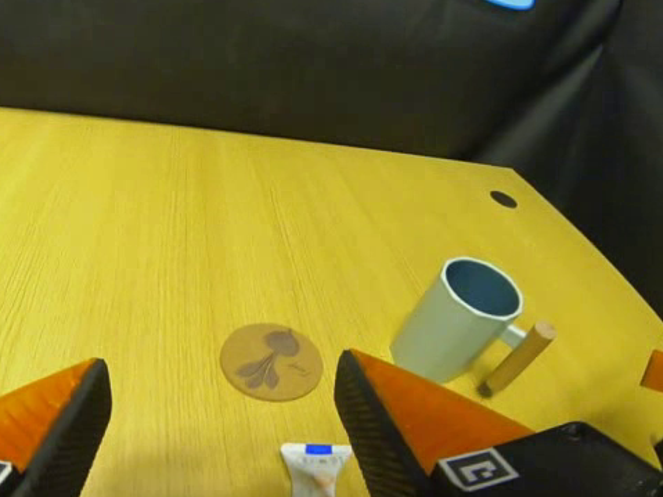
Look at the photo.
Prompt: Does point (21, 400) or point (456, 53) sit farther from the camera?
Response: Comparing point (456, 53) and point (21, 400), the more distant object is point (456, 53).

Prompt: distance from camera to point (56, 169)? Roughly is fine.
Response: Point (56, 169) appears at a camera distance of 42 cm.

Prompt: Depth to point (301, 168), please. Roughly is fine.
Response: From the viewpoint of this photo, point (301, 168) is 62 cm away.

